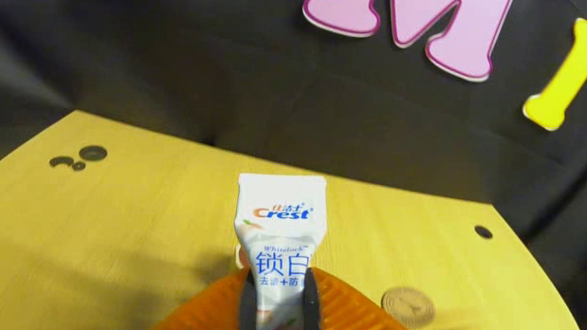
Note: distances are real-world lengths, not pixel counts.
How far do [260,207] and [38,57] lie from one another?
23.26 inches

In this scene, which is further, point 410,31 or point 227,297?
point 410,31

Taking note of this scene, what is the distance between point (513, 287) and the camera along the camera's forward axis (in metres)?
0.446

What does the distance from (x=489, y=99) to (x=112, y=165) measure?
687 millimetres

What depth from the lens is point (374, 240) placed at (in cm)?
49.2

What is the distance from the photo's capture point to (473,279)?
45.2cm

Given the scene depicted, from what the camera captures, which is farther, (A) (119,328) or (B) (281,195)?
(A) (119,328)

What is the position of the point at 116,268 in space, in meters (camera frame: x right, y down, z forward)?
(-0.210, 0.147, 0.302)

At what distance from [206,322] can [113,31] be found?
1.647 feet

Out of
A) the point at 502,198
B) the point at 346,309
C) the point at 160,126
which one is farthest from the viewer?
the point at 502,198

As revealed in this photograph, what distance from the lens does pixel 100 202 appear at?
377 mm

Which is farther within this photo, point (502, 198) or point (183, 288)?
point (502, 198)

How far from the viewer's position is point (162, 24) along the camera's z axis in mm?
386

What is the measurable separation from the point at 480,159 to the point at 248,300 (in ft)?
2.083

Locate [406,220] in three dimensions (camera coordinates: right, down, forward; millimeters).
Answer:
(222, 127, 563)

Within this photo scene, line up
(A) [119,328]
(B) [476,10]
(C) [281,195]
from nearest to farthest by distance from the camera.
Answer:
(C) [281,195] → (A) [119,328] → (B) [476,10]

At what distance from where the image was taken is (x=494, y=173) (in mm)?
606

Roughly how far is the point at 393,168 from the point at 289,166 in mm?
211

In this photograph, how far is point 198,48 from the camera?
1.383 ft

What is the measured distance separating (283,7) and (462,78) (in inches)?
12.81

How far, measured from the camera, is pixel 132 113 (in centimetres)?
51.7

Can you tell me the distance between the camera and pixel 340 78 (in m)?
0.457

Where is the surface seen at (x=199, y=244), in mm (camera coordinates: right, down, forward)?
(-125, 123, 384)
